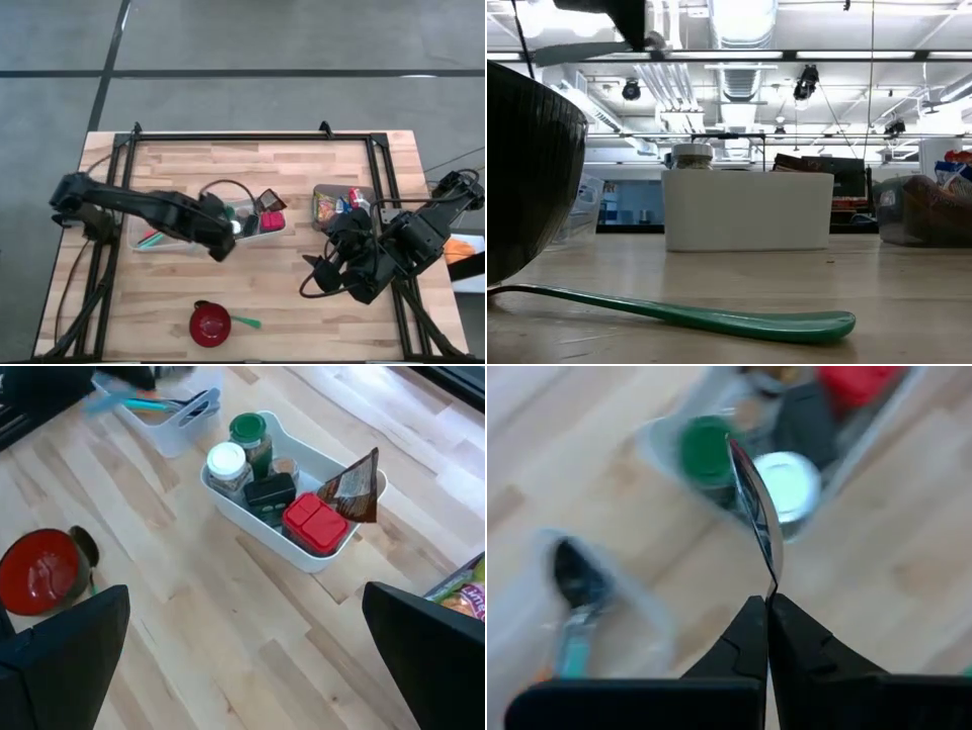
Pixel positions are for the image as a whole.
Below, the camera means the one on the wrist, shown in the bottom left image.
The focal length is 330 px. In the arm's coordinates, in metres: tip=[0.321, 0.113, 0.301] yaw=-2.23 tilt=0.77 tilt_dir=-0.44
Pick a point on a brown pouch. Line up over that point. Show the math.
Brown pouch: at (354, 486)
Where the gripper would land: (285, 658)
Error right in the picture ≈ 0.091 m
Error up in the picture ≈ 0.181 m
Picture right, in the arm's axes = (cos(yaw), sin(yaw)) = (cos(-2.23), sin(-2.23)) = (-0.612, -0.790)
Picture up, in the arm's axes = (-sin(yaw), cos(yaw)) = (0.790, -0.612)
Move = error right × picture right + error up × picture up = 0.091 × (-0.612, -0.790) + 0.181 × (0.790, -0.612) = (0.087, -0.183) m
New position = tip + move = (0.321, 0.113) + (0.087, -0.183) = (0.408, -0.070) m
Length of the move = √(0.087² + (-0.183)²) = 0.203 m
Lined up already (within 0.02 m)? 0.203 ≥ 0.02, so no
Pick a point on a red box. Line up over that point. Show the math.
Red box: at (315, 526)
Where the gripper would land: (285, 658)
Error right in the picture ≈ 0.043 m
Error up in the picture ≈ 0.131 m
Picture right, in the arm's axes = (cos(yaw), sin(yaw)) = (cos(-2.23), sin(-2.23)) = (-0.612, -0.790)
Picture up, in the arm's axes = (-sin(yaw), cos(yaw)) = (0.790, -0.612)
Move = error right × picture right + error up × picture up = 0.043 × (-0.612, -0.790) + 0.131 × (0.790, -0.612) = (0.077, -0.114) m
New position = tip + move = (0.321, 0.113) + (0.077, -0.114) = (0.398, -0.001) m
Length of the move = √(0.077² + (-0.114)²) = 0.138 m
Lined up already (within 0.02 m)? 0.138 ≥ 0.02, so no
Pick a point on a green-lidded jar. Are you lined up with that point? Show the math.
Green-lidded jar: at (248, 429)
Where the gripper would land: (285, 658)
Error right in the picture ≈ -0.024 m
Error up in the picture ≈ 0.250 m
Picture right, in the arm's axes = (cos(yaw), sin(yaw)) = (cos(-2.23), sin(-2.23)) = (-0.612, -0.790)
Picture up, in the arm's axes = (-sin(yaw), cos(yaw)) = (0.790, -0.612)
Move = error right × picture right + error up × picture up = -0.024 × (-0.612, -0.790) + 0.250 × (0.790, -0.612) = (0.212, -0.134) m
New position = tip + move = (0.321, 0.113) + (0.212, -0.134) = (0.533, -0.021) m
Length of the move = √(0.212² + (-0.134)²) = 0.251 m
Lined up (within 0.02 m)? 0.251 ≥ 0.02, so no
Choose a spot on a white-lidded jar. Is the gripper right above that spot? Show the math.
White-lidded jar: at (225, 462)
Where the gripper would land: (285, 658)
Error right in the picture ≈ -0.050 m
Error up in the picture ≈ 0.204 m
Picture right, in the arm's axes = (cos(yaw), sin(yaw)) = (cos(-2.23), sin(-2.23)) = (-0.612, -0.790)
Picture up, in the arm's axes = (-sin(yaw), cos(yaw)) = (0.790, -0.612)
Move = error right × picture right + error up × picture up = -0.050 × (-0.612, -0.790) + 0.204 × (0.790, -0.612) = (0.192, -0.085) m
New position = tip + move = (0.321, 0.113) + (0.192, -0.085) = (0.513, 0.028) m
Length of the move = √(0.192² + (-0.085)²) = 0.210 m
Lined up (within 0.02 m)? 0.210 ≥ 0.02, so no
